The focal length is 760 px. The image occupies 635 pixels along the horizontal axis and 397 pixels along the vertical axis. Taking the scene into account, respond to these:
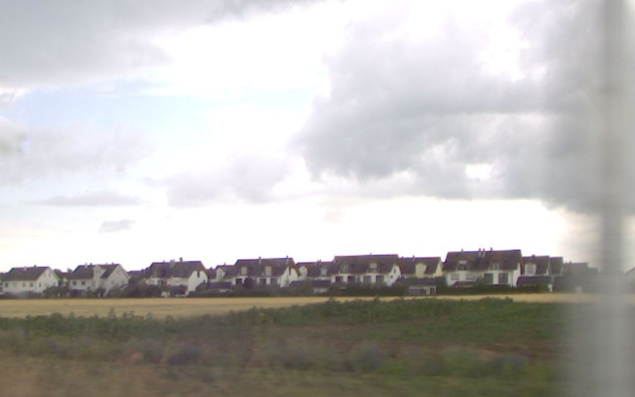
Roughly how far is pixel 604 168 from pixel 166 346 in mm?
20595

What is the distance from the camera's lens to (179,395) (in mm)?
12258

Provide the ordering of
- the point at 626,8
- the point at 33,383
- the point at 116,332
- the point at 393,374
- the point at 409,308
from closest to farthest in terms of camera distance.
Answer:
the point at 626,8 → the point at 33,383 → the point at 393,374 → the point at 116,332 → the point at 409,308

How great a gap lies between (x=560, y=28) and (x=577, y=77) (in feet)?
0.43

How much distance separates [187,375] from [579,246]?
15685mm

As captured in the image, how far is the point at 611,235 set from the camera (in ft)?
6.68

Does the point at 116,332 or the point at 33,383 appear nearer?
the point at 33,383

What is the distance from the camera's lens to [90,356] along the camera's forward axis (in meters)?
21.5

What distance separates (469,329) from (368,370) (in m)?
20.1

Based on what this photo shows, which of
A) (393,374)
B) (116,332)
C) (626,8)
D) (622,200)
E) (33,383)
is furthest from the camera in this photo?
(116,332)

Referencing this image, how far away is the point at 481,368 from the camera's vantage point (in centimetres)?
1726

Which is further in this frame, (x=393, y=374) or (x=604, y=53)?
(x=393, y=374)

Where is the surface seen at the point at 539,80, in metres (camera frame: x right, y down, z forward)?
(0.56, -0.28, 2.16)

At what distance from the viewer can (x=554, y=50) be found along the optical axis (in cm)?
210

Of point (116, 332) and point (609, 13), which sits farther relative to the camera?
point (116, 332)

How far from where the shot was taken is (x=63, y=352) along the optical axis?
22179 mm

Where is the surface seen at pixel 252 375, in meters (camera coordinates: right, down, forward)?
(-1.41, 3.74, 16.45)

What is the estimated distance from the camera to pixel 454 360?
57.5 ft

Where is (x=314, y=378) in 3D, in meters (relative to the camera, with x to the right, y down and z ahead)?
(-0.07, 3.62, 15.83)

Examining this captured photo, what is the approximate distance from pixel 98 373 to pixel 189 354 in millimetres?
3853

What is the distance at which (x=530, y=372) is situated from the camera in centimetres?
1668

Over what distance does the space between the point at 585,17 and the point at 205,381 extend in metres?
14.3

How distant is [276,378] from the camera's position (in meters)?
15.9
